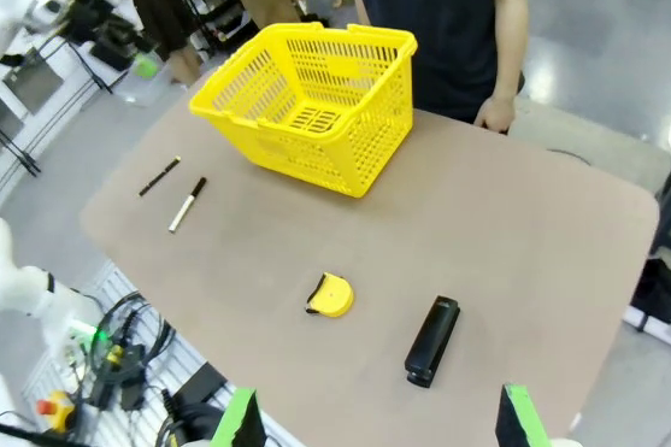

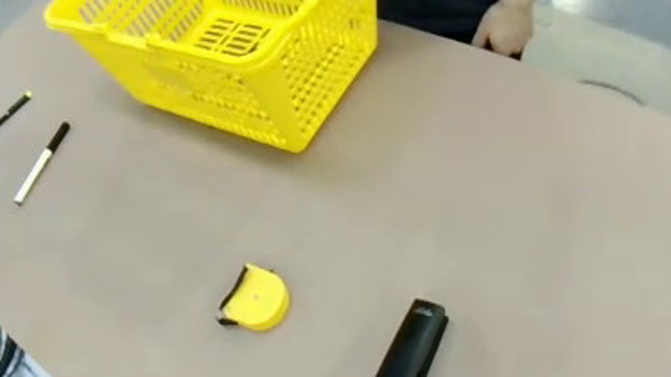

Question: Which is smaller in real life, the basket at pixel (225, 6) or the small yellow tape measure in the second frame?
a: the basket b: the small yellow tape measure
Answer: b

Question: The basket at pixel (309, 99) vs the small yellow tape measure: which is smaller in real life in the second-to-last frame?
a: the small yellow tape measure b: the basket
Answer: a

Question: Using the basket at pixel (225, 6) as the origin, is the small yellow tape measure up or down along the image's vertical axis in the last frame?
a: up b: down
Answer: b

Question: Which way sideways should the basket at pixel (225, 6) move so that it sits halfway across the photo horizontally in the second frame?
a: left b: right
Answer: b

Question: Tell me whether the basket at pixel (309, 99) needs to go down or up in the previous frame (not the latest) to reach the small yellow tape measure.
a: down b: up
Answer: a

